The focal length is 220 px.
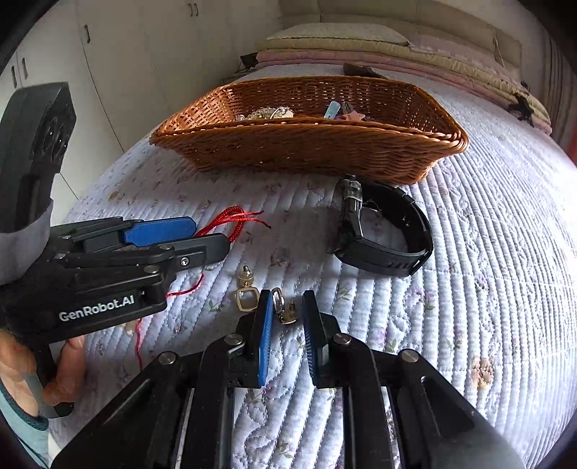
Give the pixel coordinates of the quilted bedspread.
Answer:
[487,253]

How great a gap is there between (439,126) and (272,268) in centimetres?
18.6

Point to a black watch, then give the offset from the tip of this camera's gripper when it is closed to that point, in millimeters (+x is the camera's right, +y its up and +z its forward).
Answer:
[382,231], offset (66, 43, 17)

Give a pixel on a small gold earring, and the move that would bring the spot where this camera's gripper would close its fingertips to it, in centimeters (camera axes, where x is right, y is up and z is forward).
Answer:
(285, 310), offset (-0.2, -0.3, -0.8)

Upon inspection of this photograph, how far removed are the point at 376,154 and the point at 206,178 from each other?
6.53 inches

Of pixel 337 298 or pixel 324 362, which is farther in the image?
pixel 337 298

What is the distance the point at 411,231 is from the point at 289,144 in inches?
4.18

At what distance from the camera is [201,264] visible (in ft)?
0.414

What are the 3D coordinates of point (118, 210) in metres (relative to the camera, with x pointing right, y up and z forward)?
(-0.203, 0.035, 0.208)

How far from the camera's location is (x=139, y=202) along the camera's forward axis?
0.209 meters

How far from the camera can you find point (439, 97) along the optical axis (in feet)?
1.350

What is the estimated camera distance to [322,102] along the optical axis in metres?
0.254

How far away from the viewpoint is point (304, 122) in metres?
0.134

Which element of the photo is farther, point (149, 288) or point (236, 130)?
point (236, 130)

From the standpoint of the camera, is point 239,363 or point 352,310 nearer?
point 239,363

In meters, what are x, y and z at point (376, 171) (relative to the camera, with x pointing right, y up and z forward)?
(0.073, 0.057, 0.168)

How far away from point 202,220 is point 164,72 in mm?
1390

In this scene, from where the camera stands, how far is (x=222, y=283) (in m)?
0.136

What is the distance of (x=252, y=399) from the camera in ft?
0.301
